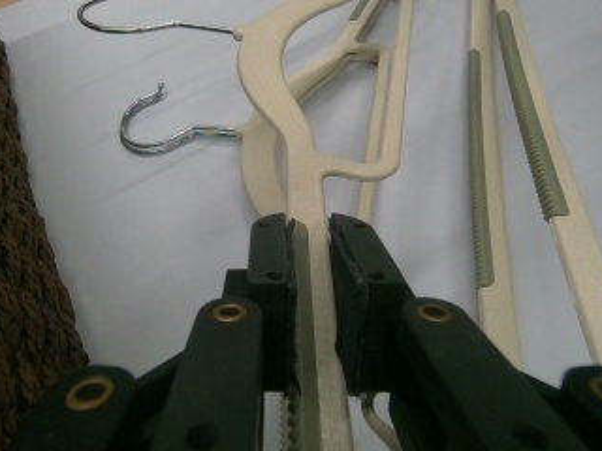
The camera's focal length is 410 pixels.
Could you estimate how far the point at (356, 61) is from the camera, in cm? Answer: 25.2 centimetres
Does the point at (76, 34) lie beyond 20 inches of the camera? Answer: No
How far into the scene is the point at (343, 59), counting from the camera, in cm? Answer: 25.0 centimetres
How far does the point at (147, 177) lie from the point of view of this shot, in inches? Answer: 8.5 inches
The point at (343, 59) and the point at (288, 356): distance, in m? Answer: 0.214 metres
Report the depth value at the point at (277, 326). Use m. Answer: 0.079 metres
